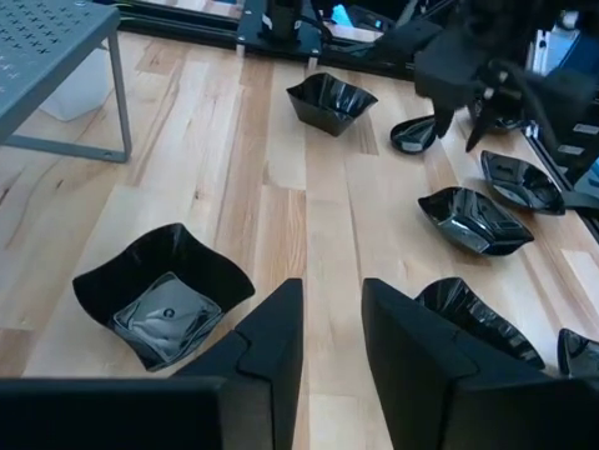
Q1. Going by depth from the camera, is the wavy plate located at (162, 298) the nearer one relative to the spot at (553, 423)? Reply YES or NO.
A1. NO

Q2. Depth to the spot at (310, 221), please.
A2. 36.8cm, roughly.

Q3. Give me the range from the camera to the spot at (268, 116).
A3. Its depth is about 48.1cm.

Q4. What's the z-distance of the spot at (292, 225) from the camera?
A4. Close to 36.1cm.

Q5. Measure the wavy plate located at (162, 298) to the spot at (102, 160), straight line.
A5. Best guess: 16.9cm.

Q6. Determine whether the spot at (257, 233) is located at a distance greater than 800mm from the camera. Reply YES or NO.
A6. NO

